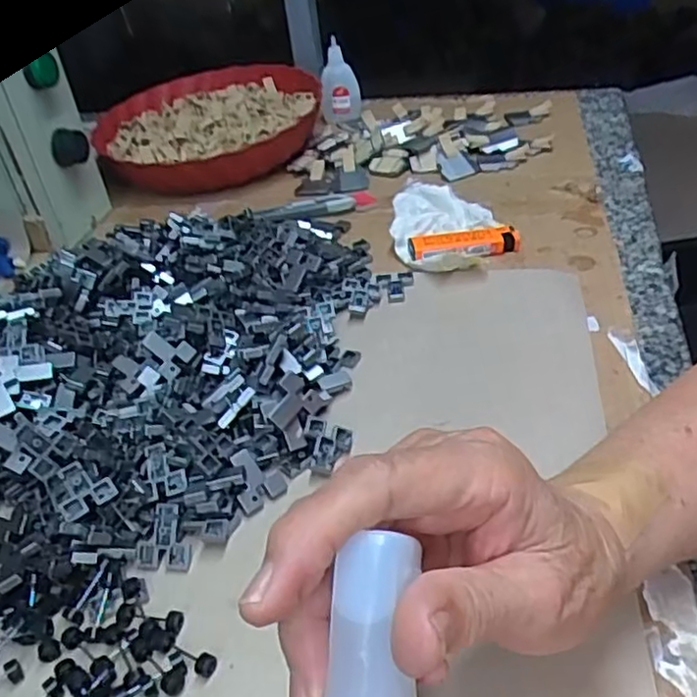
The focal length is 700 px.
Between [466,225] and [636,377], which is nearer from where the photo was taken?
[636,377]

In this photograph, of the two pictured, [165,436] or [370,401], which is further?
[370,401]

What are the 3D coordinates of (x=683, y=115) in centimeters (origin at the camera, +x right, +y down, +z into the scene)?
(109.4, -76.1, 227.3)

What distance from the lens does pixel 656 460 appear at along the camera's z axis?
0.278 m

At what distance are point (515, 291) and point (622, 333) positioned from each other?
0.251 ft

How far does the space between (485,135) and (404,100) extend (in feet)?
0.466

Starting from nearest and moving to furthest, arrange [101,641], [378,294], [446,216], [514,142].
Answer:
[101,641] → [378,294] → [446,216] → [514,142]

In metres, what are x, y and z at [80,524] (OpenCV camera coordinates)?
(-0.131, 0.086, 0.341)

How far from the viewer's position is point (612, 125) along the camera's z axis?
0.717 m

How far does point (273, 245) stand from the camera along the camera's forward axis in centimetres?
50.5

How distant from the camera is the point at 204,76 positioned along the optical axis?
2.636 feet

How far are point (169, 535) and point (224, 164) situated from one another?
0.403m

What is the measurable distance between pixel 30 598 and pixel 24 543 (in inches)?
1.16

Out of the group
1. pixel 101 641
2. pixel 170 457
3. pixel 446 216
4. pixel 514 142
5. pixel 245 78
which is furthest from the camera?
pixel 245 78

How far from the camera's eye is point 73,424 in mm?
397

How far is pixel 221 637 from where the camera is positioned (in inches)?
11.91

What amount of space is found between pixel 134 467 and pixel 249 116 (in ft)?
1.651

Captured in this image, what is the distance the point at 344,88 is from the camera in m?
0.779

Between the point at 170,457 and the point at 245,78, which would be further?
the point at 245,78

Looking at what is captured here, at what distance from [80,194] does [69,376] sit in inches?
10.08

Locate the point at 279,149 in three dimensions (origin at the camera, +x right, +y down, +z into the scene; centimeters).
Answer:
(-6.7, -19.3, 67.6)

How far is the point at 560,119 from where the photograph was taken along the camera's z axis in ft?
2.395

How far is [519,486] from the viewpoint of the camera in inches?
7.80
